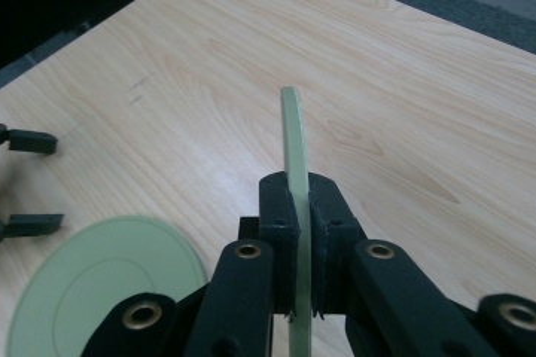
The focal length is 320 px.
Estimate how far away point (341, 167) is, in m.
0.288
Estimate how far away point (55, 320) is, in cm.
24.7
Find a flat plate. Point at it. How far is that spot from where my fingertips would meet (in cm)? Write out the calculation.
Where the fingertips would meet: at (291, 197), depth ≈ 11.2 cm
Flat plate: at (103, 283), depth ≈ 25.7 cm
Ahead = object depth − fingertip depth = 25.7 − 11.2 = 14.5 cm
Right of the fingertips ≈ -13.8 cm
Down from the fingertips ≈ 7.8 cm
Distance = √(ahead² + right² + down²) = √(14.5² + (-13.8)² + 7.8²) = 21.5 cm
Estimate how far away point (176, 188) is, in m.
0.301
